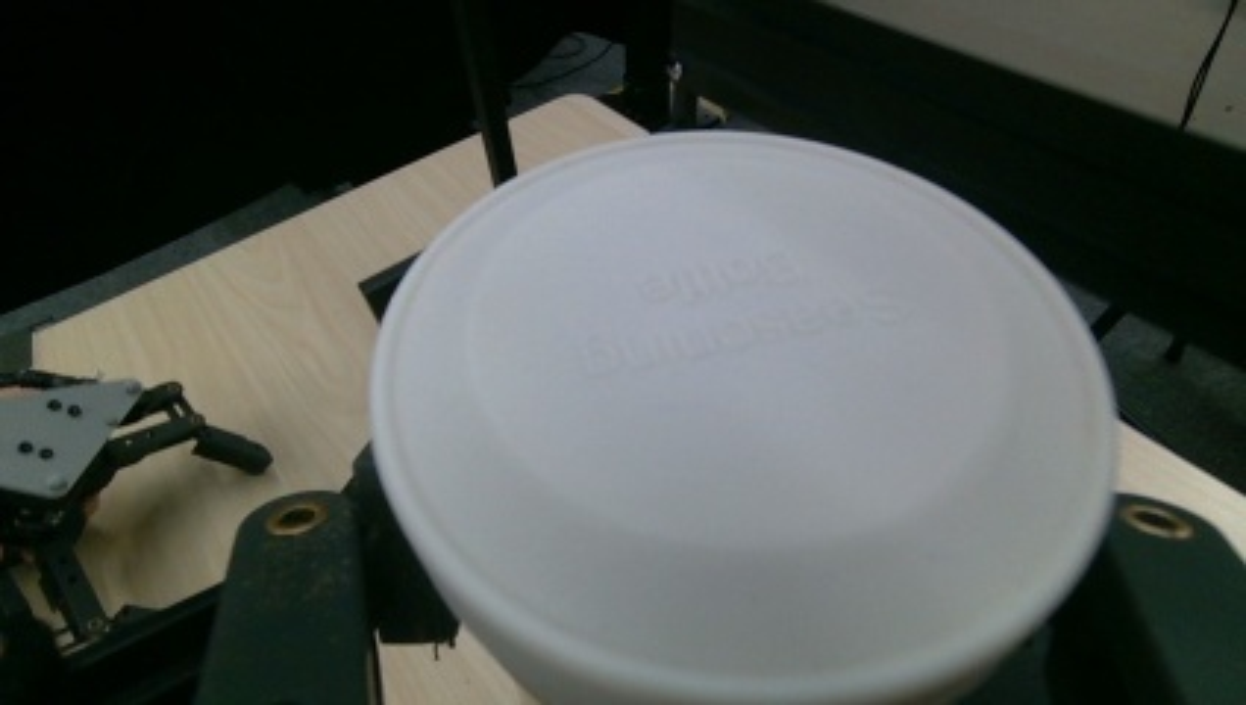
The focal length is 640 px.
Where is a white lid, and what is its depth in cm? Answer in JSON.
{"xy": [736, 398], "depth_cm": 7.2}
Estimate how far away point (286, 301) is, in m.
0.451
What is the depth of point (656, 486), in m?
0.066
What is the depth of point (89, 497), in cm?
30.2
